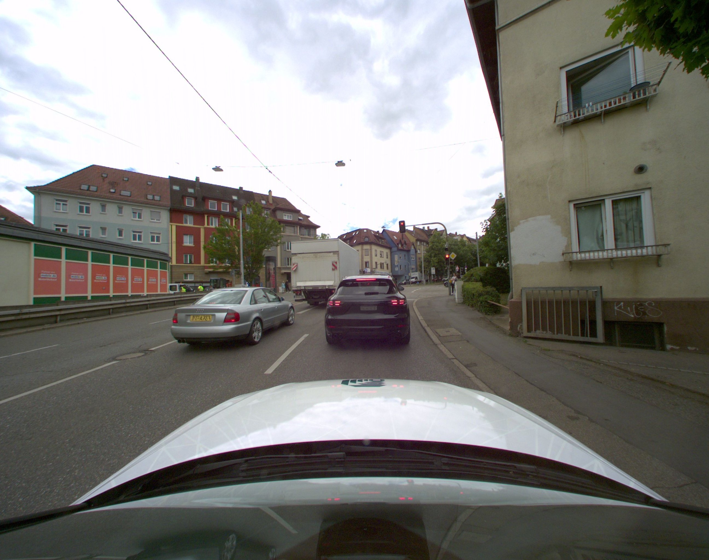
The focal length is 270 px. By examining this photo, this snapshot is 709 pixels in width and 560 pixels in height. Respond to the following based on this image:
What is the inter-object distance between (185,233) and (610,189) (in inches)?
2046

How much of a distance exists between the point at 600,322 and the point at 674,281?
4.35 ft

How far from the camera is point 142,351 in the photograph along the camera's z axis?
603 cm

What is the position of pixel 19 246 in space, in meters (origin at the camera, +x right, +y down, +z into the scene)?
(-13.49, -1.26, 10.54)

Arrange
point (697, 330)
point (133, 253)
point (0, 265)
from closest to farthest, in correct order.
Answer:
1. point (697, 330)
2. point (0, 265)
3. point (133, 253)

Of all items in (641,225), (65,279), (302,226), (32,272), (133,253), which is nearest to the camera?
(641,225)

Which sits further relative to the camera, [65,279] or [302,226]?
[302,226]

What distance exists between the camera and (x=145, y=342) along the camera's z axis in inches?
271

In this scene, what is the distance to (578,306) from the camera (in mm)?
5531

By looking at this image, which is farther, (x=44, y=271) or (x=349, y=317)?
(x=44, y=271)

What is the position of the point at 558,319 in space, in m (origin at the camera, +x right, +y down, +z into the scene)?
(4.30, 0.87, 5.74)

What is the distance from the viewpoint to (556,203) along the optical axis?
590 centimetres

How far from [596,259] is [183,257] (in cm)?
5158

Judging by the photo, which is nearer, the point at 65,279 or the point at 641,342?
the point at 641,342

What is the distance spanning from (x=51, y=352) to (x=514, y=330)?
424 inches

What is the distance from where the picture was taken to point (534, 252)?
6.12 meters

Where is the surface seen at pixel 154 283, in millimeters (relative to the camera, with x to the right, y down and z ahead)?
(-13595, 316, 17572)

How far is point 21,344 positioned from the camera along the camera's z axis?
7137mm

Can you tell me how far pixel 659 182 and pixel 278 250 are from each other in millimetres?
53410

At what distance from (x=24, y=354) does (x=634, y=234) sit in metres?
13.5

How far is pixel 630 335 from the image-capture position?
206 inches

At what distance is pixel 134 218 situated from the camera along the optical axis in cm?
4328

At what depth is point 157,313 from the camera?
45.3ft
